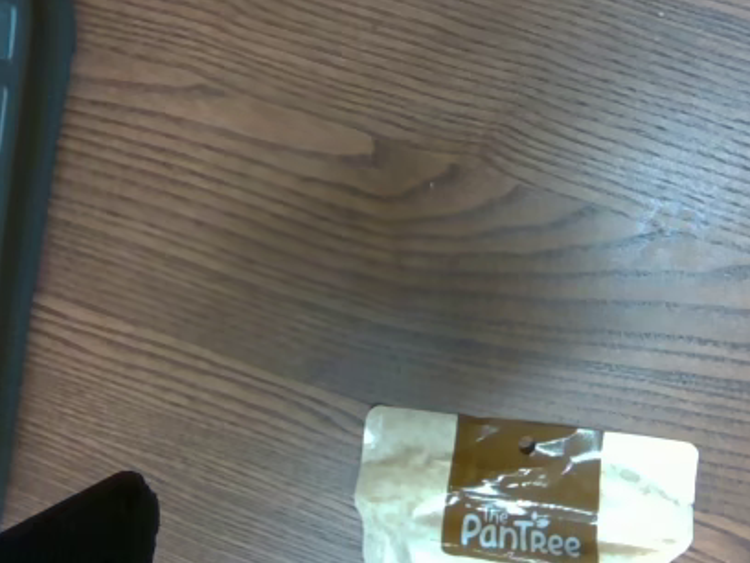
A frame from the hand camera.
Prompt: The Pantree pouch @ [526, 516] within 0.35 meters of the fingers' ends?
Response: Yes.

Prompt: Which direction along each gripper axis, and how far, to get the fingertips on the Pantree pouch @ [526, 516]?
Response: Right 0.030 meters, down 0.137 meters and forward 0.129 meters.

